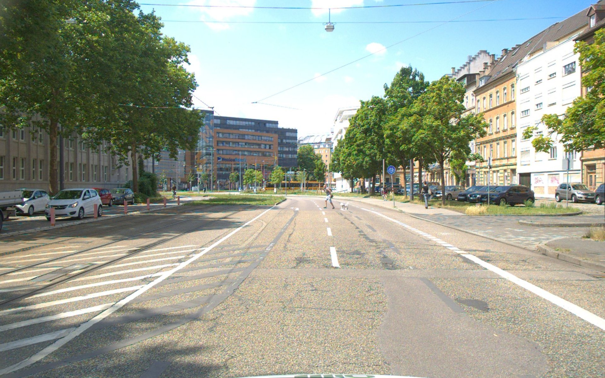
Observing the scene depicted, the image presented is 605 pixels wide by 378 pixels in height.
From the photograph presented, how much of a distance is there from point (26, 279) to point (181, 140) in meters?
50.9

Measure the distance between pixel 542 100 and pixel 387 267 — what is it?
52.5 metres

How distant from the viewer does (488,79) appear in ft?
239

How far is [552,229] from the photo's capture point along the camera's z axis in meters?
19.1

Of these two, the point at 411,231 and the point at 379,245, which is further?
the point at 411,231

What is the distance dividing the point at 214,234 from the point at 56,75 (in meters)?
13.0

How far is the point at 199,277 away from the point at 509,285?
517 centimetres

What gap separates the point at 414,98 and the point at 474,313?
129ft

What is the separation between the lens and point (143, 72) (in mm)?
33626

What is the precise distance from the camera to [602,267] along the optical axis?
1013 centimetres

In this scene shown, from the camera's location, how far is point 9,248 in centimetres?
1361

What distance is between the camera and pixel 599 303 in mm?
7117

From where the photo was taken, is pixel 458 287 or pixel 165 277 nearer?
pixel 458 287

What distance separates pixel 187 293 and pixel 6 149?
45209mm

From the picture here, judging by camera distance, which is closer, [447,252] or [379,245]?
[447,252]

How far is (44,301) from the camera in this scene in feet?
22.9

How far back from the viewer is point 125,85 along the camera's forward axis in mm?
31725

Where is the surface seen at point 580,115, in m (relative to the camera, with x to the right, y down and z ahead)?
(7.68, -1.89, 14.32)

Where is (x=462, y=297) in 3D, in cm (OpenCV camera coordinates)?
(227, 155, 743)

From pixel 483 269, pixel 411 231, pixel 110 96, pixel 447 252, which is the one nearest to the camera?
pixel 483 269

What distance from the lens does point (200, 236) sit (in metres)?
16.3

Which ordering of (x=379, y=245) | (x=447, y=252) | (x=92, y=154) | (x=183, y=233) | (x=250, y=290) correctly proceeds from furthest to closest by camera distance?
1. (x=92, y=154)
2. (x=183, y=233)
3. (x=379, y=245)
4. (x=447, y=252)
5. (x=250, y=290)

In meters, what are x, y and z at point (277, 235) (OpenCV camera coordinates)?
(-0.96, 1.52, 16.52)
